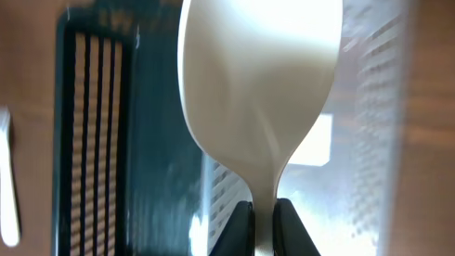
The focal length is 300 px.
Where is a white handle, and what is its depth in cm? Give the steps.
Position in the image: (9, 217)
Opposite edges: (8, 157), (10, 246)
Span in pixels = sqrt((10 - 8)**2 + (246 - 157)**2) = 89 px
True span ~ 10.7 cm
Depth = focal length * true span / span in pixels = 300 * 10.7 / 89 = 36.1 cm
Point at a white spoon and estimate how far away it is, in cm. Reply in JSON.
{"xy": [261, 22], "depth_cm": 11.3}
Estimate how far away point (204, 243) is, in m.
0.31
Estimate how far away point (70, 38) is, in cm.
23.4
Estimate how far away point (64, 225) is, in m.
0.25
